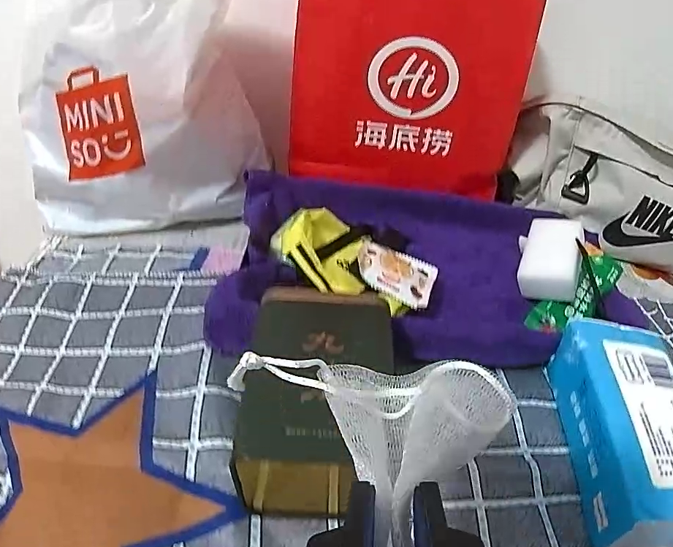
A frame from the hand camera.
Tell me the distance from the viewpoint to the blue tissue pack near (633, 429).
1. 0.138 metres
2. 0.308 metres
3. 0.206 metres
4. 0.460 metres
3. 0.206 metres
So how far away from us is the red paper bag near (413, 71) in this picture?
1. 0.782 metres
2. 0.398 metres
2. 0.398 metres
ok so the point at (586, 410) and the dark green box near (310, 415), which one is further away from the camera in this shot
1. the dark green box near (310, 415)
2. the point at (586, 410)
2. the point at (586, 410)
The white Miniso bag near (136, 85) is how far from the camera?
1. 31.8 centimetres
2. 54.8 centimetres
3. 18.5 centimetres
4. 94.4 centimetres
1. 31.8 centimetres
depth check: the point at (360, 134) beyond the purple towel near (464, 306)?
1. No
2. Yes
2. Yes
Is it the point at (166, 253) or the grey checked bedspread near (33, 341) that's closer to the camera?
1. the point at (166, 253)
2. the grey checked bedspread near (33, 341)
2. the grey checked bedspread near (33, 341)
